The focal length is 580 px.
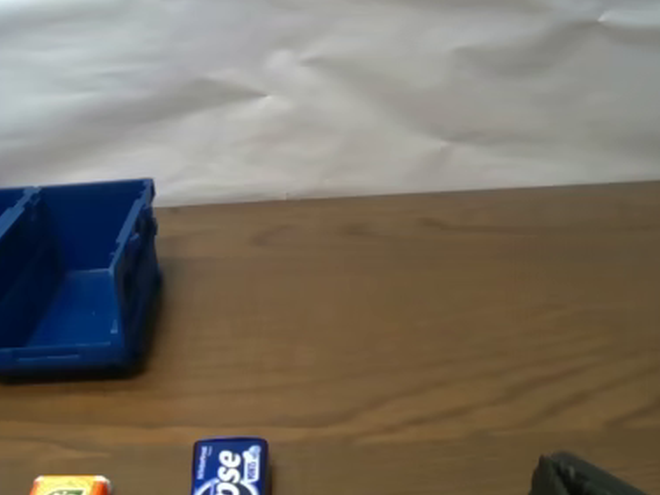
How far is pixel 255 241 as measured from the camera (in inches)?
21.47

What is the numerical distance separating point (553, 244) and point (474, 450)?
10.83 inches

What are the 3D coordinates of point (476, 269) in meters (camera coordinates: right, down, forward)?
(0.122, 0.019, 0.501)

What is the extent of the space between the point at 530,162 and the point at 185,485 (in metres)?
0.511

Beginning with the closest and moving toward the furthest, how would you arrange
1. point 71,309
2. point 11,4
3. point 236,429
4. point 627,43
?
point 236,429
point 71,309
point 11,4
point 627,43

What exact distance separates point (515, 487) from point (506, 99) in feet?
1.391

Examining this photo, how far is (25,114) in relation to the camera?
546mm

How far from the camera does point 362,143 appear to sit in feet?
2.004

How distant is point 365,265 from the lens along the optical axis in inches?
19.77

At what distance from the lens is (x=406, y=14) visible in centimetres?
55.8

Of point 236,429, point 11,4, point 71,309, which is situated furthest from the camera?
point 11,4

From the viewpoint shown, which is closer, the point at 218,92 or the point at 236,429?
the point at 236,429

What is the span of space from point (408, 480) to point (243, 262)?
0.261 m

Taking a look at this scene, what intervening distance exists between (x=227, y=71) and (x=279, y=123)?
0.240 ft

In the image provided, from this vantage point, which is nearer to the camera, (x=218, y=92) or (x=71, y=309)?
(x=71, y=309)

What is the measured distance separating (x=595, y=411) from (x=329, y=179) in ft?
1.177

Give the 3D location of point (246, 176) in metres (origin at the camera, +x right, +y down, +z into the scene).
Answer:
(-0.090, -0.075, 0.610)

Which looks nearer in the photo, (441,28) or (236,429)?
(236,429)

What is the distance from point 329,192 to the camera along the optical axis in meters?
0.632

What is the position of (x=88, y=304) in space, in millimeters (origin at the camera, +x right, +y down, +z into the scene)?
(-191, 45, 436)

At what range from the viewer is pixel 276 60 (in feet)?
1.829

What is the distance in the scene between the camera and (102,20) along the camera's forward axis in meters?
0.516

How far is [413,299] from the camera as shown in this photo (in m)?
0.457
